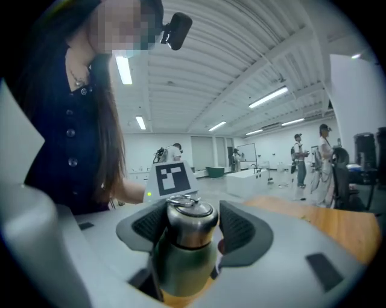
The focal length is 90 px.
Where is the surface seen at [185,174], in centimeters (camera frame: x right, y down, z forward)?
(-1.6, 3.8, 17.1)

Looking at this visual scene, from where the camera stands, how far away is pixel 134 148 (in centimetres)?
386.2

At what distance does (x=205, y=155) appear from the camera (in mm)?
5018

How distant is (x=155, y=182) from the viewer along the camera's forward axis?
5.51 inches

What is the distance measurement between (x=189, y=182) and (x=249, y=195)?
2831mm

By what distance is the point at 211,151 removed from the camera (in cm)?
514.1

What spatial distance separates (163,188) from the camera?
13.8cm

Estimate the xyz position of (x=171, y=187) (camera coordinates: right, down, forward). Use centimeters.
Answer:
(-3.7, 5.5, 14.5)

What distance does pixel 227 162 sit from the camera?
5.247 meters

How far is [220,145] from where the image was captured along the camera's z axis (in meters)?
5.263

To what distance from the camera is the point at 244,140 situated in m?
5.481

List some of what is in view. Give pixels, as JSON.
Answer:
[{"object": "lid", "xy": [188, 219]}]
